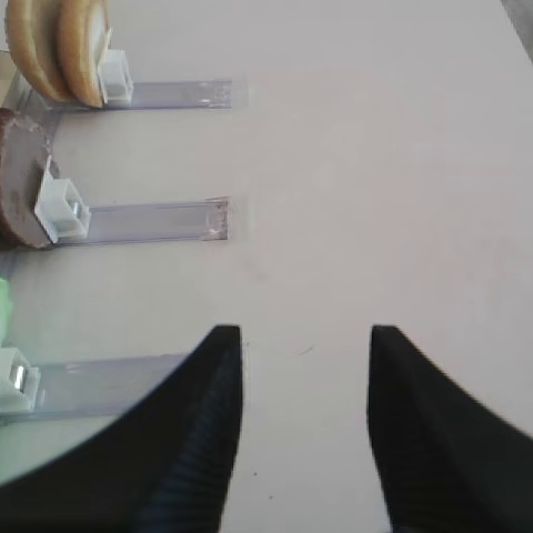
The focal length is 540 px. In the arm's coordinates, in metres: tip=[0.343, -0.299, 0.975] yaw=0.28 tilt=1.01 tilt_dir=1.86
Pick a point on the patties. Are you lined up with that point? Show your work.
Patties: at (9, 183)
Spot straight below the gripper: (304, 526)
Gap right in the picture ≈ -0.176 m
Gap up in the picture ≈ 0.172 m
Picture right, in the arm's axes = (cos(yaw), sin(yaw)) = (cos(0.28), sin(0.28)) = (0.961, 0.276)
Picture up, in the arm's axes = (-sin(yaw), cos(yaw)) = (-0.276, 0.961)
Move = gap right × picture right + gap up × picture up = -0.176 × (0.961, 0.276) + 0.172 × (-0.276, 0.961) = (-0.217, 0.117) m
Goal = tip + move = (0.343, -0.299) + (-0.217, 0.117) = (0.126, -0.182) m
Distance to move = √((-0.217)² + 0.117²) = 0.247 m
Lined up (within 0.02 m)? 0.247 ≥ 0.02, so no
